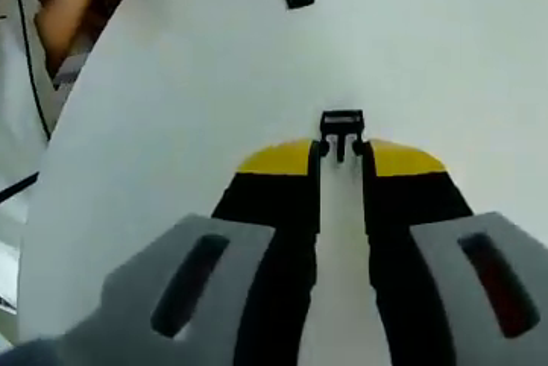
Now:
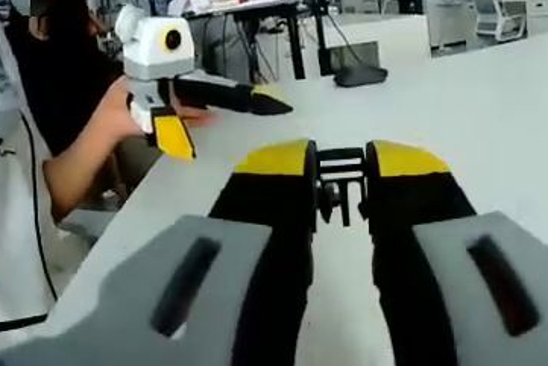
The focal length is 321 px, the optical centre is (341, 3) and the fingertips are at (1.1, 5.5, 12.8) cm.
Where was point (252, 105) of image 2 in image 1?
out of view
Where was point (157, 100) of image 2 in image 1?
out of view
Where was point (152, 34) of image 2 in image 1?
out of view
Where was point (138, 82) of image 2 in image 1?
out of view
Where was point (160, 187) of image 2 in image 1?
[145, 5]
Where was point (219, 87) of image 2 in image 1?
out of view
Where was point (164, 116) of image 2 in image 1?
out of view
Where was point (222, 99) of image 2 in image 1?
out of view
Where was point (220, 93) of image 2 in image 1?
out of view
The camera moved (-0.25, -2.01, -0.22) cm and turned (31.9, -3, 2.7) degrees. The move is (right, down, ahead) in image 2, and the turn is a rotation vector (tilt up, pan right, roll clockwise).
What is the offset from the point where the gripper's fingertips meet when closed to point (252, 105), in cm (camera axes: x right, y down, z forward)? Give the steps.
Same point in image 1: out of view, so can't triangulate
Estimated depth: about 34.3 cm
Right of the camera: about -10.2 cm
Down from the camera: about 11.6 cm
From the fingertips = (right, down, depth) - fingertips = (-10.2, 11.6, 34.3) - (1.1, 5.5, 12.8) = (-11.3, 6.1, 21.5) cm
Between the fingers? no
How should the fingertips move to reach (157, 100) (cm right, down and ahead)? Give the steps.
Same point in image 1: out of view, so can't triangulate
Estimated depth: about 26.2 cm
Right of the camera: about -17.8 cm
Down from the camera: about 9.4 cm
From the fingertips = (right, down, depth) - fingertips = (-17.8, 9.4, 26.2) - (1.1, 5.5, 12.8) = (-18.9, 3.9, 13.4) cm
Between the fingers? no
